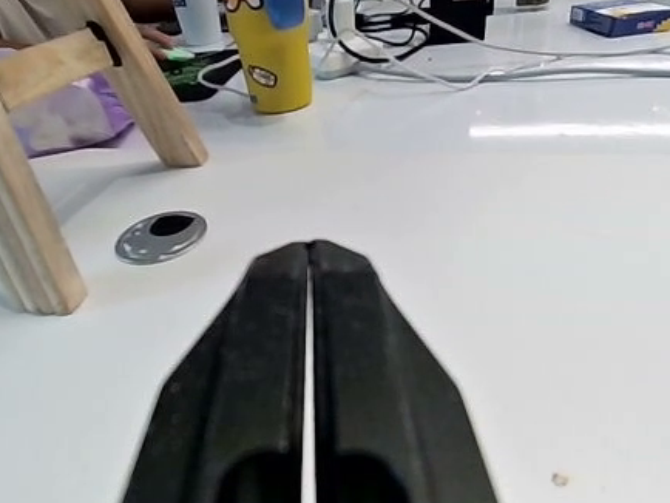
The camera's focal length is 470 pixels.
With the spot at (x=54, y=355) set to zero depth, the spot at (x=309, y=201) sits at 4.1 inches.
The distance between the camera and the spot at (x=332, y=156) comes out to 14.8 inches.
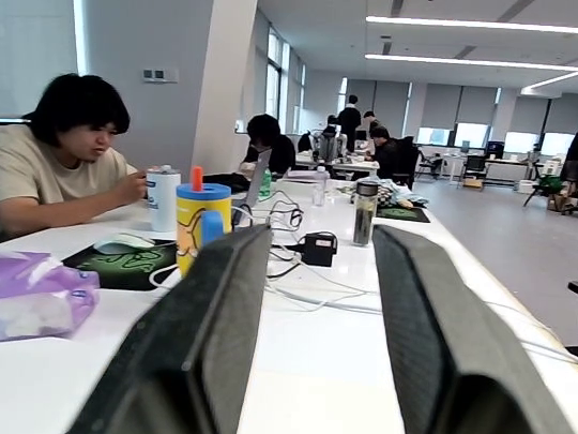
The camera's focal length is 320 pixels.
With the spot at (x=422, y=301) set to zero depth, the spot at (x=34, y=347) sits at 15.2 inches.
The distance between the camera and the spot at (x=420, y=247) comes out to 2.9 inches.
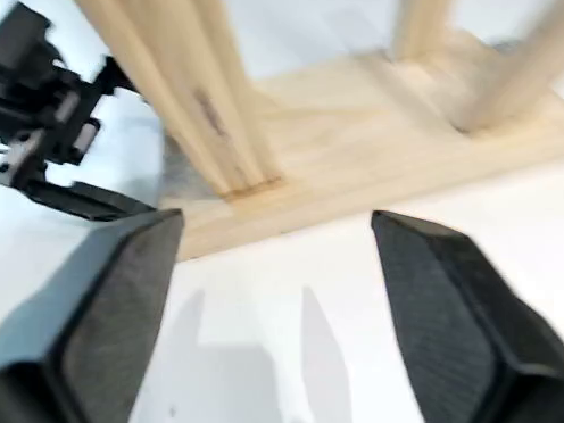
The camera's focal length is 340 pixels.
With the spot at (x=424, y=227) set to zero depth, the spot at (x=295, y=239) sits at 5.3 inches.
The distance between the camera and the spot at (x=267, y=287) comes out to 7.7 inches.
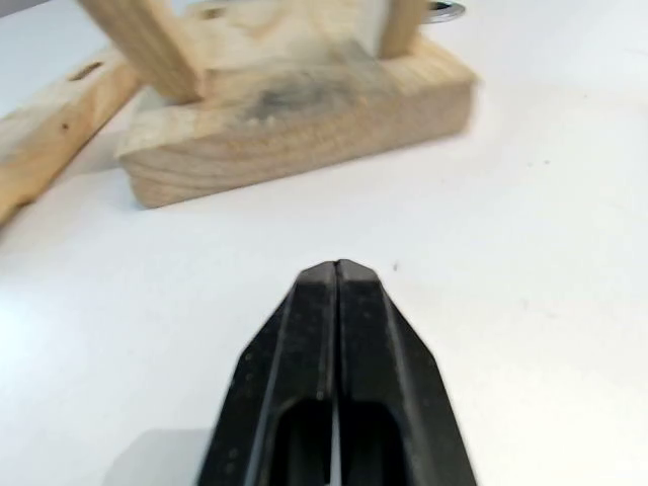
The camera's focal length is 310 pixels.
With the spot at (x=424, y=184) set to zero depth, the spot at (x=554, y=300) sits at -1.3 inches.
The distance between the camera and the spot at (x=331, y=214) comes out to 5.1 inches.
